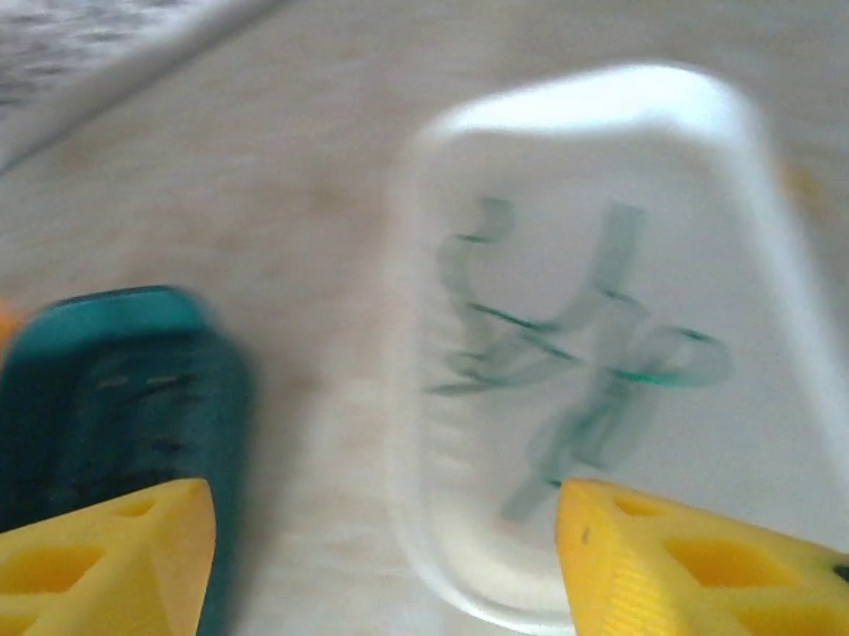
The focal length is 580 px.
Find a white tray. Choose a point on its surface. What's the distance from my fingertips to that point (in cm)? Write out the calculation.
Where the fingertips would meet: pixel (385, 508), depth ≈ 9.3 cm
White tray: pixel (732, 154), depth ≈ 30.9 cm
Ahead = object depth - fingertip depth = 30.9 - 9.3 = 21.6 cm
Right of the fingertips ≈ 19.0 cm
Down from the fingertips ≈ -11.0 cm
Straight-line distance = sqrt(ahead^2 + right^2 + down^2) = sqrt(21.6^2 + 19.0^2 + (-11.0)^2) = 30.8 cm
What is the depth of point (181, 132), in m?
0.486
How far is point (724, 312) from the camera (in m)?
0.279
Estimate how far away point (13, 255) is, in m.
0.501
